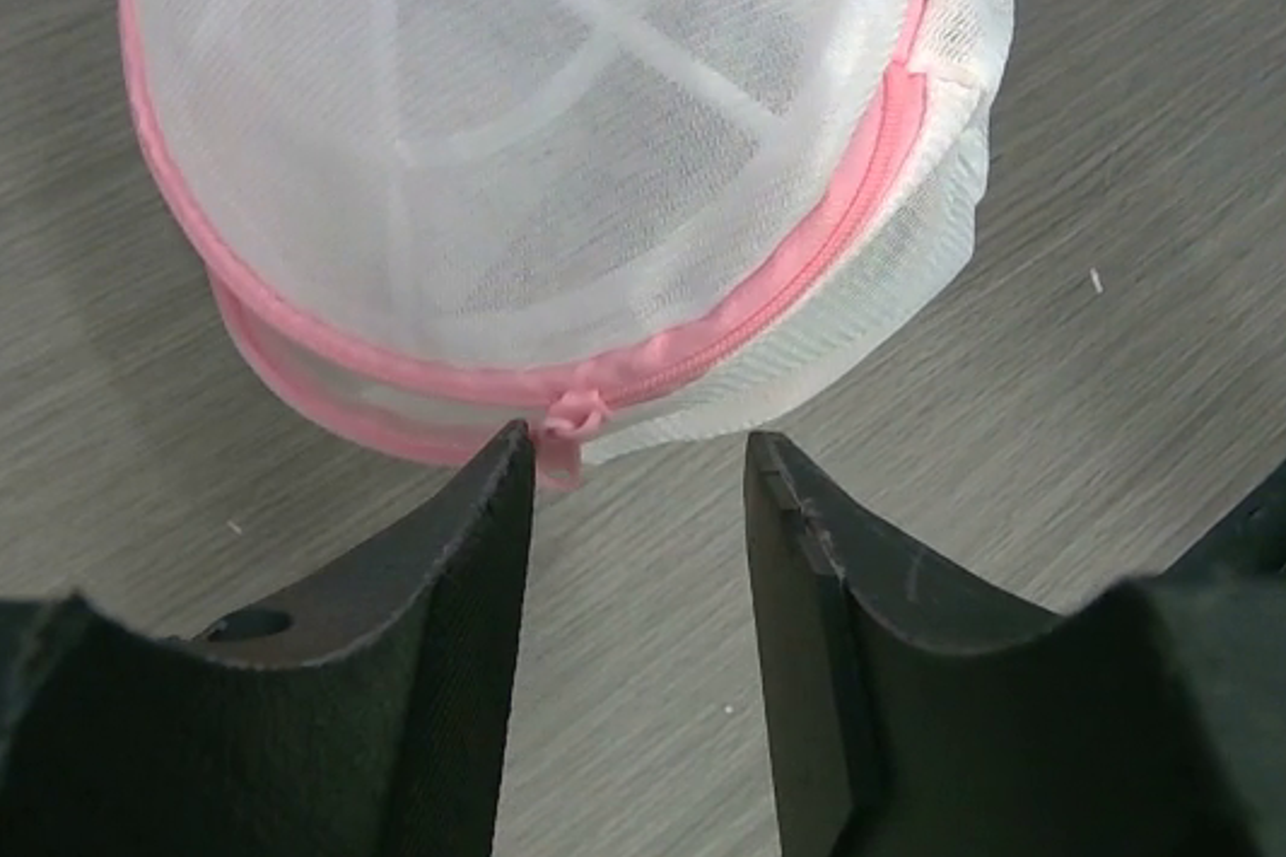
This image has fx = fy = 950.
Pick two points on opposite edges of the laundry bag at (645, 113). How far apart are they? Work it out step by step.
Physical size ≈ 14.6 cm
Edges: (133, 113), (988, 113)
Size in pixels = 988 − 133 = 855 px
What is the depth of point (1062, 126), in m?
0.338
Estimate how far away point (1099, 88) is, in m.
0.346
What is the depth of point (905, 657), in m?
0.058
